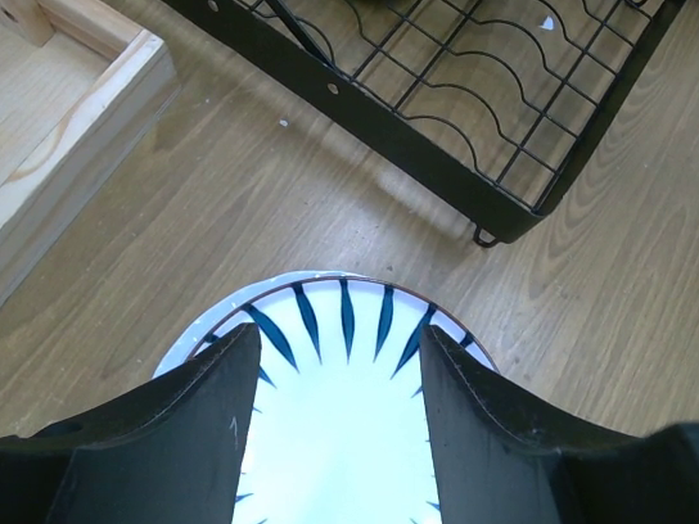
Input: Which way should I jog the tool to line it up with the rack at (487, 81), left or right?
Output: Right.
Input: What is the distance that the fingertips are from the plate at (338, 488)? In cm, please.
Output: 16.3 centimetres.
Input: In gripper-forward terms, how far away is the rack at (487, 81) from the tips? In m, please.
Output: 0.293 metres.
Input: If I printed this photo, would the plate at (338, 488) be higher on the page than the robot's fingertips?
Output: No.
